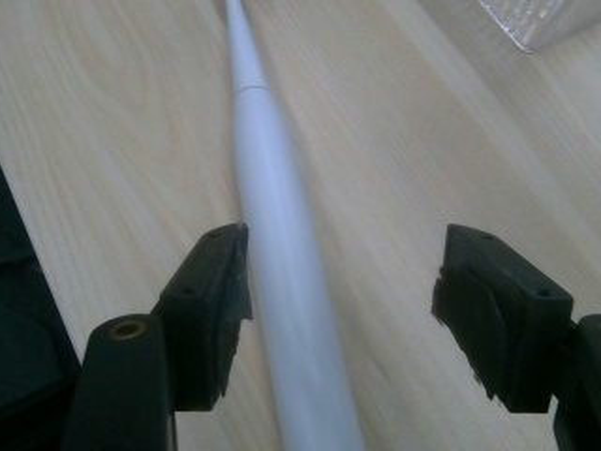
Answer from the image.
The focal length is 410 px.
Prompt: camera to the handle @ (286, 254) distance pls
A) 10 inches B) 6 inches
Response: B) 6 inches

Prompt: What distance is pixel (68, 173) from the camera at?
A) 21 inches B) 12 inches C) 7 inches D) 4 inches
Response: C) 7 inches

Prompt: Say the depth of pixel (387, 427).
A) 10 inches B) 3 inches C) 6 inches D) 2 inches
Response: C) 6 inches

